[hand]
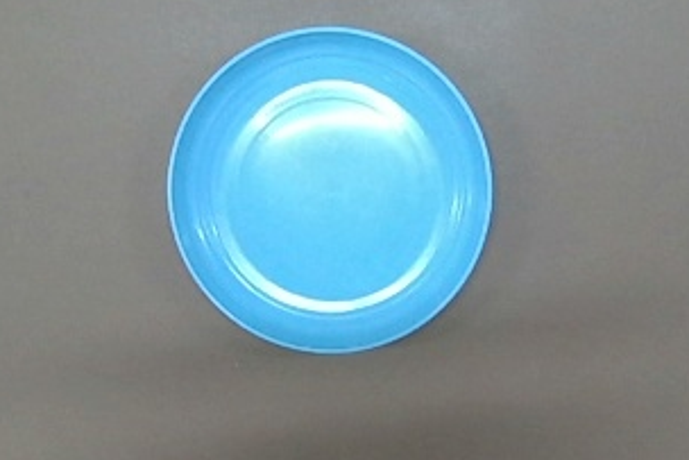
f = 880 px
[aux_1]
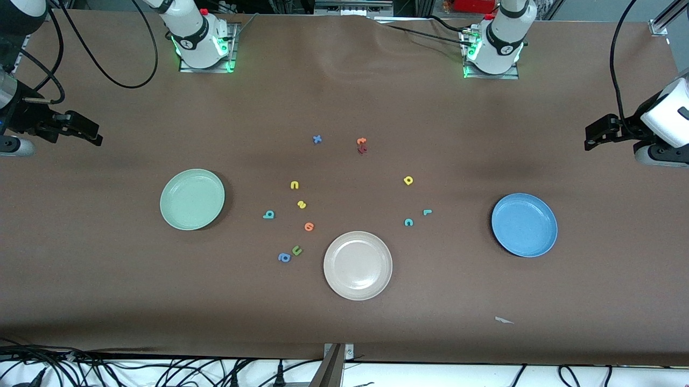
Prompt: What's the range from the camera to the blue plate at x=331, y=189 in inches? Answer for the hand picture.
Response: 21.7 inches

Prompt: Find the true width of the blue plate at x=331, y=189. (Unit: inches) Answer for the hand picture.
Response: 7.8 inches

